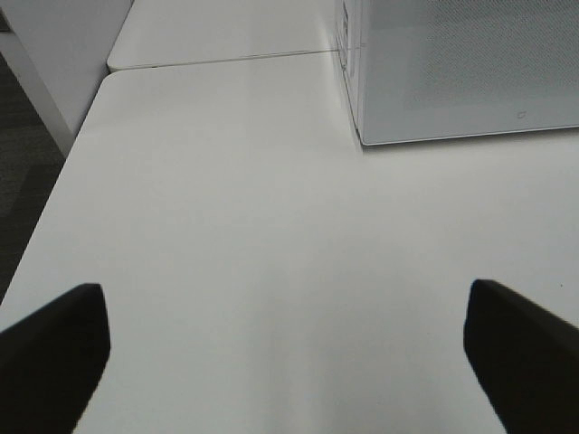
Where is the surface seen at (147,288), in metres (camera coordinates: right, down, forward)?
(-0.132, 0.087, 0.424)

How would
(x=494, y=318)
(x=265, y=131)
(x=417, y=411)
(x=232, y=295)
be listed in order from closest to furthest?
1. (x=494, y=318)
2. (x=417, y=411)
3. (x=232, y=295)
4. (x=265, y=131)

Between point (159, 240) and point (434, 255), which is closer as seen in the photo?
point (434, 255)

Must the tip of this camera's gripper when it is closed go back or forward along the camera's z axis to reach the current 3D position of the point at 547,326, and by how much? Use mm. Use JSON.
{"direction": "back", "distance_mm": 28}

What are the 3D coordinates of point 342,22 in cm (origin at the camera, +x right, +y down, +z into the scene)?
(7.2, -23.1, 59.1)

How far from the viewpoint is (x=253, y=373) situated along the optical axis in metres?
0.360

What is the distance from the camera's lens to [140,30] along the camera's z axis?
79.2cm

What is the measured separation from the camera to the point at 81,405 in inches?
4.21

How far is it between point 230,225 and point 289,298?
10.9 cm

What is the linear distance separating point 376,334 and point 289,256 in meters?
0.110

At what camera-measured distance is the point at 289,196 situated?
0.490 m

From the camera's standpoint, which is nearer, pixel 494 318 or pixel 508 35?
pixel 494 318

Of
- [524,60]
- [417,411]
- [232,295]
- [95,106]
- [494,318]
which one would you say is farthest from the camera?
[95,106]

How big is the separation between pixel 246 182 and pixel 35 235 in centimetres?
23.2

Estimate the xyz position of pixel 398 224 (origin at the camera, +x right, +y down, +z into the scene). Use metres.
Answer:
(0.111, 0.027, 0.450)

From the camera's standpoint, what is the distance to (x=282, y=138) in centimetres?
55.9

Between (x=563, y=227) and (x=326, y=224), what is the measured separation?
22.5 centimetres

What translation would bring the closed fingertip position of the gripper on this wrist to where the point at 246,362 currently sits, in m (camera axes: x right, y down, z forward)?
(-0.034, 0.103, 0.246)

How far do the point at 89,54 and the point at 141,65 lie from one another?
76mm

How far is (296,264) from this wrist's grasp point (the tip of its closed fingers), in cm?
30.9

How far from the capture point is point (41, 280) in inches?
17.38

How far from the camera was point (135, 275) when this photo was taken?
0.436 meters

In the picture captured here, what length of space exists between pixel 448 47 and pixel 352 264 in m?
0.227

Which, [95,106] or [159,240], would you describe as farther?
[95,106]

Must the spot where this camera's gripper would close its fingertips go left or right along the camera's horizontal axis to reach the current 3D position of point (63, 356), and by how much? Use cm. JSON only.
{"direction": "left", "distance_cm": 4.9}

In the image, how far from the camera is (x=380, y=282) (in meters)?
0.407

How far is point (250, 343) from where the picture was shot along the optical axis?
1.240ft
